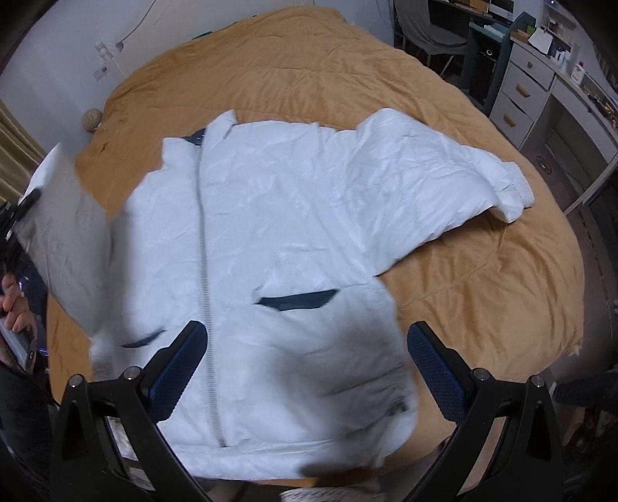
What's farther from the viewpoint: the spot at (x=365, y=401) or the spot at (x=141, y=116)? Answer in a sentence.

Of the spot at (x=365, y=401) and the spot at (x=141, y=116), the camera is farther from the spot at (x=141, y=116).

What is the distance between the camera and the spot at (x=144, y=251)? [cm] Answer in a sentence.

The range from the camera to the spot at (x=144, y=251) is 41.4 cm.

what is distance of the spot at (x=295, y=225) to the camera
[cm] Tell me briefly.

The scene depth at the spot at (x=295, y=225) is 36.1 cm.

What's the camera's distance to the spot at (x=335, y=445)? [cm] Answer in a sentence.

The camera is separated from the spot at (x=335, y=445) by 20.5 cm.

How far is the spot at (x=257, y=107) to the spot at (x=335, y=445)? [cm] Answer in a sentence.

The spot at (x=257, y=107) and the spot at (x=335, y=445) are 70.8 cm apart.

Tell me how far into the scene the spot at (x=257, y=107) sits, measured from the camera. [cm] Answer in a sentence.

From the viewpoint of this photo, the spot at (x=257, y=107) is 53.5 cm away.

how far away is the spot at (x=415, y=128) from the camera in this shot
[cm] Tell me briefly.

The spot at (x=415, y=128) sits 32.4 cm from the camera.

